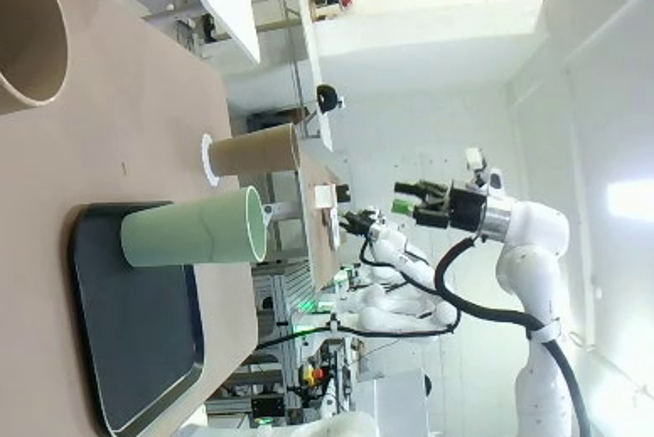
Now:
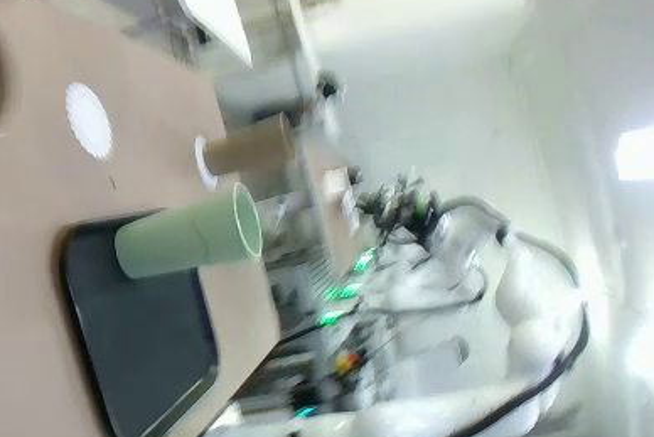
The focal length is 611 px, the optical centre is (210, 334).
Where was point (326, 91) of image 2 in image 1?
[323, 106]
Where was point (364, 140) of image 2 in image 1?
[355, 159]
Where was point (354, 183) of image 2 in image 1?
[341, 200]
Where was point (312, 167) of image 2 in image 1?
[303, 180]
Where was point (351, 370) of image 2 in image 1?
[314, 385]
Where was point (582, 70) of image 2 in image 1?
[580, 116]
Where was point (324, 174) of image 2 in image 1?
[313, 188]
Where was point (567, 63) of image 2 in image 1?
[566, 108]
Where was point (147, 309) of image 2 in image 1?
[142, 299]
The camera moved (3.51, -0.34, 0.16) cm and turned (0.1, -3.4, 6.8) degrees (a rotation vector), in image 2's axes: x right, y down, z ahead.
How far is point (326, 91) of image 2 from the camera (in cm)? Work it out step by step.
Match in image 1: (323, 106)
Lens distortion: too large to triangulate
Depth by eye ~ 330.1 cm
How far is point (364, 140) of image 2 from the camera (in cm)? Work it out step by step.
Match in image 1: (355, 159)
Lens distortion: too large to triangulate
Depth by eye ~ 549.2 cm
